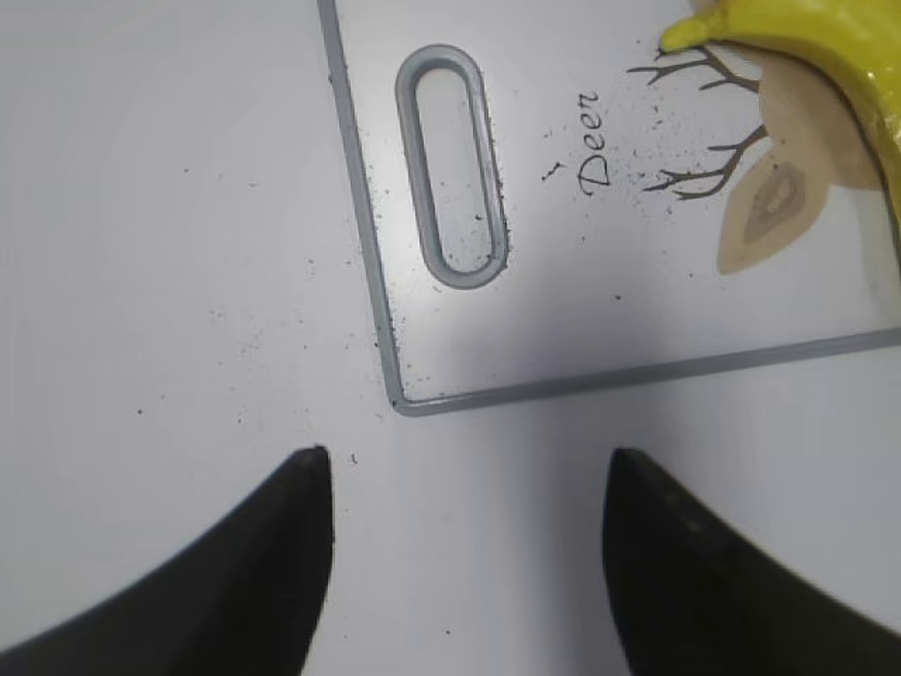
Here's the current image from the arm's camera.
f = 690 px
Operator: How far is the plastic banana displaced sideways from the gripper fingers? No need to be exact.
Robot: Right: 150mm.
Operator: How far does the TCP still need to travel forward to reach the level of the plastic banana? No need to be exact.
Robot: 192mm.
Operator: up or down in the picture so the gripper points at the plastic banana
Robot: Up.
